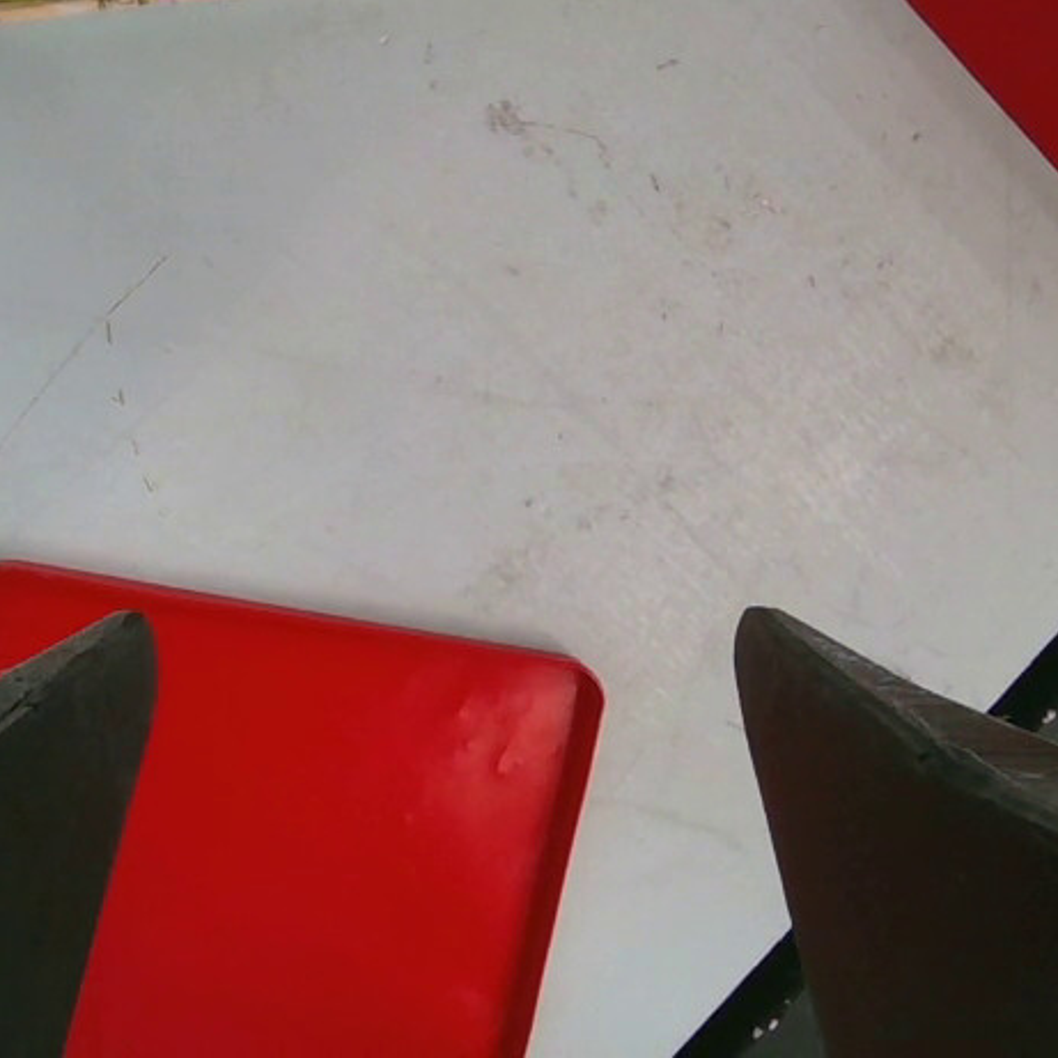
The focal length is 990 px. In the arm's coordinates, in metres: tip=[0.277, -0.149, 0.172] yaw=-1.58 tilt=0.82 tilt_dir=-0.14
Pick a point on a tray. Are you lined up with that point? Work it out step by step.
Tray: pixel (333, 891)
Going straight down, the gripper lands at: (373, 526)
Offset right in the image ≈ -0.014 m
Offset up in the image ≈ -0.119 m
Image right, in the arm's axes = (cos(yaw), sin(yaw)) = (cos(-1.58), sin(-1.58)) = (-0.009, -1.000)
Image up, in the arm's axes = (-sin(yaw), cos(yaw)) = (1.000, -0.009)
Move = offset right × image right + offset up × image up = -0.014 × (-0.009, -1.000) + (-0.119) × (1.000, -0.009) = (-0.119, 0.015) m
New position = tip + move = (0.277, -0.149) + (-0.119, 0.015) = (0.158, -0.134) m
Length of the move = √((-0.119)² + 0.015²) = 0.120 m
Lined up (within 0.02 m)? 0.120 ≥ 0.02, so no
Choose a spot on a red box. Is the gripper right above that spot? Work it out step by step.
Red box: pixel (1056, 30)
Going straight down, the gripper lands at: (373, 526)
Offset right in the image ≈ 0.202 m
Offset up in the image ≈ 0.150 m
Image right, in the arm's axes = (cos(yaw), sin(yaw)) = (cos(-1.58), sin(-1.58)) = (-0.009, -1.000)
Image up, in the arm's axes = (-sin(yaw), cos(yaw)) = (1.000, -0.009)
Move = offset right × image right + offset up × image up = 0.202 × (-0.009, -1.000) + 0.150 × (1.000, -0.009) = (0.148, -0.203) m
New position = tip + move = (0.277, -0.149) + (0.148, -0.203) = (0.425, -0.352) m
Length of the move = √(0.148² + (-0.203)²) = 0.251 m
Lined up (within 0.02 m)? 0.251 ≥ 0.02, so no
